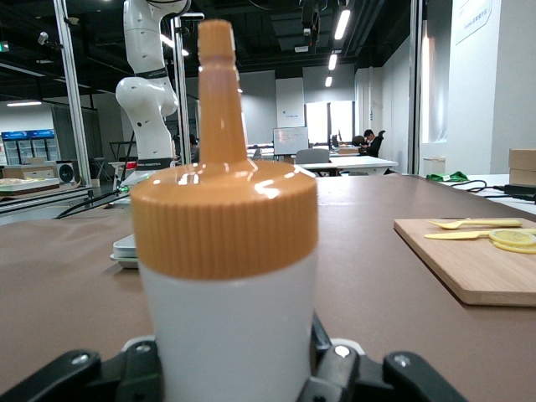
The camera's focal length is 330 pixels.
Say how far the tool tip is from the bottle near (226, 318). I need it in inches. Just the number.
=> 3.2
